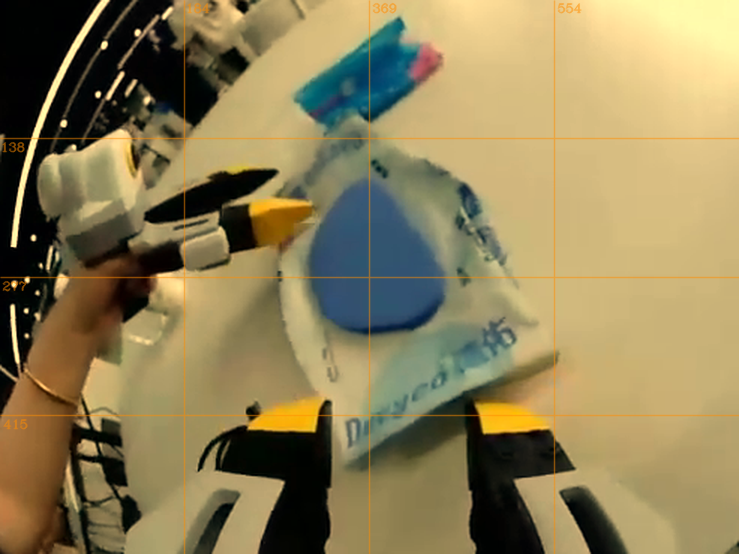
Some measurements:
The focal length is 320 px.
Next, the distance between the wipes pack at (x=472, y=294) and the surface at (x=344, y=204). 10.9 centimetres
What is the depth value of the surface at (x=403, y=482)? 12.8 centimetres
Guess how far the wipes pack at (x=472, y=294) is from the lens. 13.1 centimetres
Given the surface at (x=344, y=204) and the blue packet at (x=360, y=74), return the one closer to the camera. the surface at (x=344, y=204)
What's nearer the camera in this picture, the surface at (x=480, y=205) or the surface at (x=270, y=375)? the surface at (x=480, y=205)
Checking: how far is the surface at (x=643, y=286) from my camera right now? 9.5 centimetres
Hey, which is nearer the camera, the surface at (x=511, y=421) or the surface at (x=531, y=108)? the surface at (x=511, y=421)
